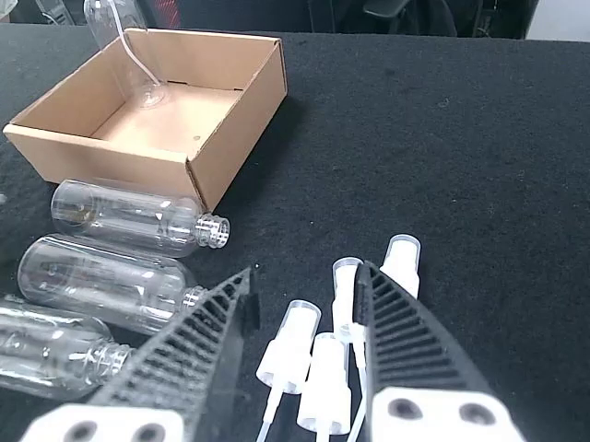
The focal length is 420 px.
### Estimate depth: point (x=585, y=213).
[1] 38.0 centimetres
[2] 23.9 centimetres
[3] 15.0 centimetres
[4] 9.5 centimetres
[2] 23.9 centimetres

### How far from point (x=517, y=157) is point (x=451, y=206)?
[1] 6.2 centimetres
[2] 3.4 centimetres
[1] 6.2 centimetres

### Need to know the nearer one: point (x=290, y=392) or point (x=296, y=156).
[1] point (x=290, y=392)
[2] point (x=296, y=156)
[1] point (x=290, y=392)

